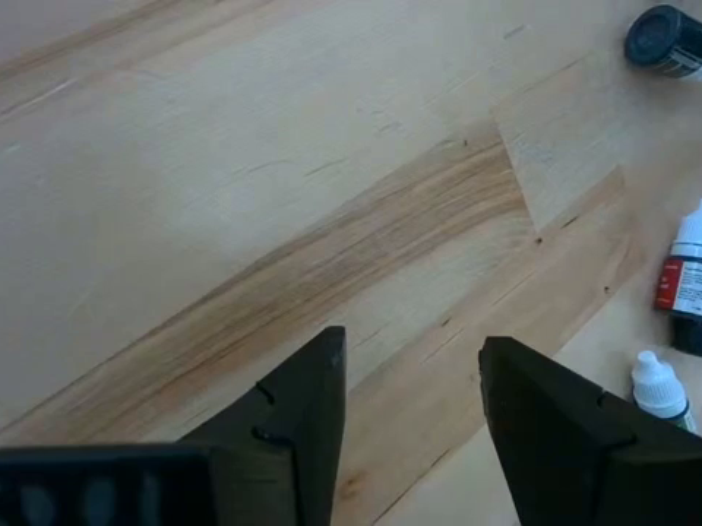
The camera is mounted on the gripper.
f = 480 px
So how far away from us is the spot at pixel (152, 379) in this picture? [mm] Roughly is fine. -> approx. 105 mm
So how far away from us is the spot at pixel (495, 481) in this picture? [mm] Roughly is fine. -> approx. 158 mm
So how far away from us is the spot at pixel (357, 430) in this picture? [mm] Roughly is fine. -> approx. 131 mm
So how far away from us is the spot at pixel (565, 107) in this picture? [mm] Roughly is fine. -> approx. 151 mm
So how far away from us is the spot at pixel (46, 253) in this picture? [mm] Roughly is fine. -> approx. 94 mm
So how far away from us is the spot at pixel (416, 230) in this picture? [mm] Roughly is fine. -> approx. 131 mm
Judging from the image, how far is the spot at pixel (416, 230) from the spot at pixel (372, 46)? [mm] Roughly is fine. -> approx. 49 mm
